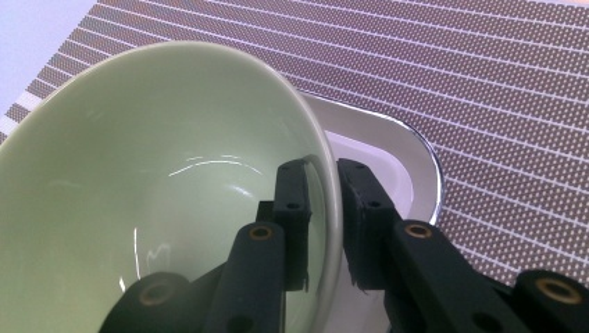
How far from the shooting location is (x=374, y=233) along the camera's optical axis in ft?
0.24

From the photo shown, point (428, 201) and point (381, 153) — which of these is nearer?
point (428, 201)

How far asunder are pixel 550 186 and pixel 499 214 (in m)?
0.02

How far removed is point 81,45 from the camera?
0.23m

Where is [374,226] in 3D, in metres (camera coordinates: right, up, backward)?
(0.019, -0.015, -0.073)

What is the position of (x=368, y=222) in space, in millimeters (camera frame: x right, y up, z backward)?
(18, -14, -73)

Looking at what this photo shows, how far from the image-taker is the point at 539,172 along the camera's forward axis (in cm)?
12.0

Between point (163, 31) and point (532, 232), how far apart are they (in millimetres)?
238

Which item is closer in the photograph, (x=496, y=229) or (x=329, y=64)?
(x=496, y=229)

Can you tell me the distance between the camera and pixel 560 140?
12.2 centimetres

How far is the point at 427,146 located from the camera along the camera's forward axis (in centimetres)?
11.6

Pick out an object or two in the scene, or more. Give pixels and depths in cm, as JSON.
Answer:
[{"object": "plate", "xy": [409, 160], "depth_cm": 12.6}, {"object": "bowl wall", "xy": [139, 208], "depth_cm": 14.6}]

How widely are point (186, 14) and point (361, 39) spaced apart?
0.414 feet

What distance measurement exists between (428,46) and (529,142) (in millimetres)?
65

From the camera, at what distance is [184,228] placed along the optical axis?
143mm

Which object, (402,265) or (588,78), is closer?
(402,265)

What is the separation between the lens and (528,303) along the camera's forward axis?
0.175 feet

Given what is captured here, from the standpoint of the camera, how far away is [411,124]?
0.14 meters
